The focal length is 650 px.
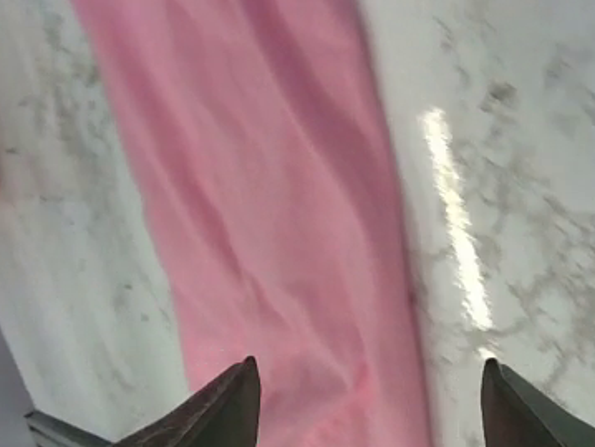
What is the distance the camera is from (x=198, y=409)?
112 millimetres

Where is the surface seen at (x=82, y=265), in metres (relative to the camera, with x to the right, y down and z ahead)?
(-0.169, 0.035, 0.535)

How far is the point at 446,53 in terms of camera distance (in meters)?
0.216

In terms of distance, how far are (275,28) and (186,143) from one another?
0.347 ft

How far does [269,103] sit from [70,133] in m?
0.237

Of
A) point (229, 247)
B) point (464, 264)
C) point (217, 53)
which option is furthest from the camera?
point (229, 247)

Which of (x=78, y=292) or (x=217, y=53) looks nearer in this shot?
(x=217, y=53)

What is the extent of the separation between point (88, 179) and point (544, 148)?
1.149ft

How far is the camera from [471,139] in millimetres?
218

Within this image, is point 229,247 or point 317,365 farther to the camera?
point 229,247

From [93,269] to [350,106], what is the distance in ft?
1.082

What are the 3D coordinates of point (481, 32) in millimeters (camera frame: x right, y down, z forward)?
(58, -60, 204)

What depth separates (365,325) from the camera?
0.881 ft

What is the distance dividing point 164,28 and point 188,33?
0.071ft

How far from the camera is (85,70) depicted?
1.376ft

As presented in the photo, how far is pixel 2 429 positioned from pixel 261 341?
67.0cm

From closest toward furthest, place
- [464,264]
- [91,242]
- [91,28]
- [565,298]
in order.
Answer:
1. [565,298]
2. [464,264]
3. [91,28]
4. [91,242]

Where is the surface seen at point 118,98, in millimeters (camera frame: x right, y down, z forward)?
(-101, -70, 392)

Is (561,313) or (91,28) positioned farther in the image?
(91,28)

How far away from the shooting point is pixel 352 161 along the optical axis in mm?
252

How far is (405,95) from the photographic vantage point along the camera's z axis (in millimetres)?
235

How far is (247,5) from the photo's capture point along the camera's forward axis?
10.06 inches

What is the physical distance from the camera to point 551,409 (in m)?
0.103
